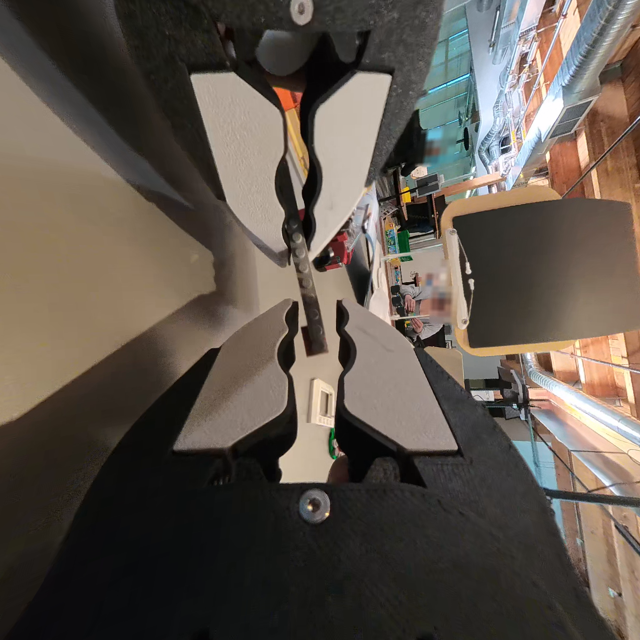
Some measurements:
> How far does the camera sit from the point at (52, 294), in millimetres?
Its depth is about 86 millimetres.
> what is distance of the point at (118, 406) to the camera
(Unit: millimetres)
Approximately 99 millimetres.
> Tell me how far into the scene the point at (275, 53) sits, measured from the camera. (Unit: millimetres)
98 millimetres from the camera.
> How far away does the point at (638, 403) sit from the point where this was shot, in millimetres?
3334 millimetres.
